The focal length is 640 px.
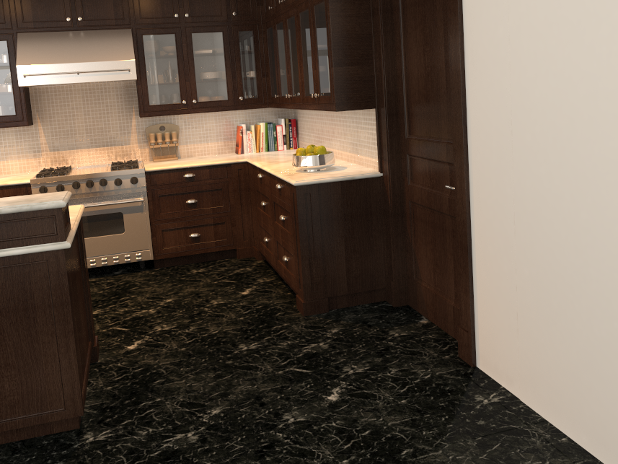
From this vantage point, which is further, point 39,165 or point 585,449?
point 39,165

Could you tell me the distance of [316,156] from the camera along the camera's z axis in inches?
176

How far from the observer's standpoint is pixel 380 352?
369 centimetres

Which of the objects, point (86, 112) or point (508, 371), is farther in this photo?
point (86, 112)

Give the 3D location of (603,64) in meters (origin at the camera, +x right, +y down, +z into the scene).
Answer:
(1.04, -0.59, 2.18)

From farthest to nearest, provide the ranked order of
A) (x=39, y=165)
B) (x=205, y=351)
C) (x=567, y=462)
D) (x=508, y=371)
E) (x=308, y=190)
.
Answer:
1. (x=39, y=165)
2. (x=308, y=190)
3. (x=205, y=351)
4. (x=508, y=371)
5. (x=567, y=462)

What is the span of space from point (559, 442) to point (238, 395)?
4.95 ft

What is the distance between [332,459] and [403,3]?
2.64 metres

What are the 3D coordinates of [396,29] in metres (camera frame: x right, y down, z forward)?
(0.56, -1.28, 3.94)

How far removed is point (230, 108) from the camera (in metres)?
5.89

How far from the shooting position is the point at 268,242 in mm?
5337

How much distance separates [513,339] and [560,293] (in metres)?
0.49

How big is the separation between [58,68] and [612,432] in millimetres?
4662

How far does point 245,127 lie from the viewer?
239 inches

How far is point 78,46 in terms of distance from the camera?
5287 mm

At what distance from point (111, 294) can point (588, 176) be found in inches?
151

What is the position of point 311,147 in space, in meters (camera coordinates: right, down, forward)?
(0.02, -0.61, 4.54)

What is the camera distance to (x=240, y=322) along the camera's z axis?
4311 millimetres

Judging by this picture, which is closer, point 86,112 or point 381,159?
point 381,159

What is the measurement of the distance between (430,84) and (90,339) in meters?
2.46

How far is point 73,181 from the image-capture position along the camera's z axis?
531 cm

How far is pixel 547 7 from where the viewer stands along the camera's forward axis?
7.92ft

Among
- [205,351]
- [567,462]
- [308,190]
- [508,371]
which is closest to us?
[567,462]
